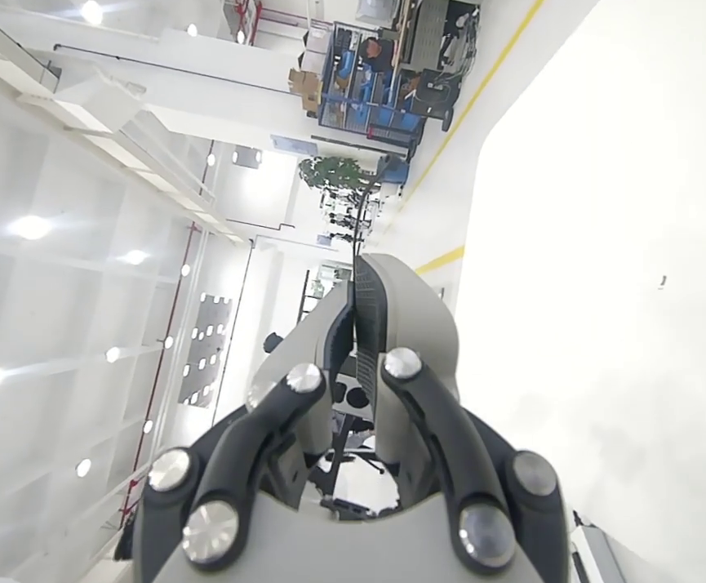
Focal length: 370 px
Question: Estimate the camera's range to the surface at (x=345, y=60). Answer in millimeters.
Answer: 4343 mm

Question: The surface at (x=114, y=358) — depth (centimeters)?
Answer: 629.8 cm

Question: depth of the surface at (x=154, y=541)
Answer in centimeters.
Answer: 6.5 cm

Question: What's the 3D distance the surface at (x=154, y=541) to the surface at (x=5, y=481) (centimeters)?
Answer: 692.8 cm

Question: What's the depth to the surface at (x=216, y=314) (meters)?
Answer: 7.753 m

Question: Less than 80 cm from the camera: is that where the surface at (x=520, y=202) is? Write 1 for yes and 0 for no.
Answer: 1

